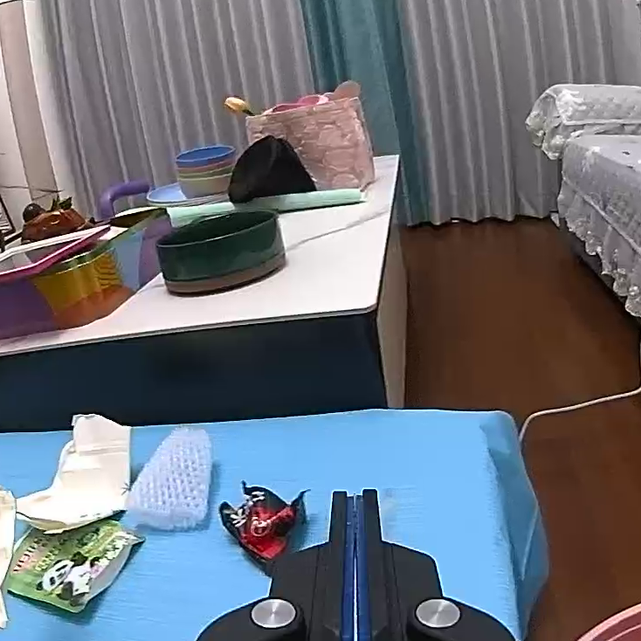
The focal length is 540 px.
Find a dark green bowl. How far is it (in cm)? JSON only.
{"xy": [229, 249], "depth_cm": 51.7}
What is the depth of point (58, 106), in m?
1.830
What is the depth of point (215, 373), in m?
0.486
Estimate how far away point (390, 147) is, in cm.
201.0
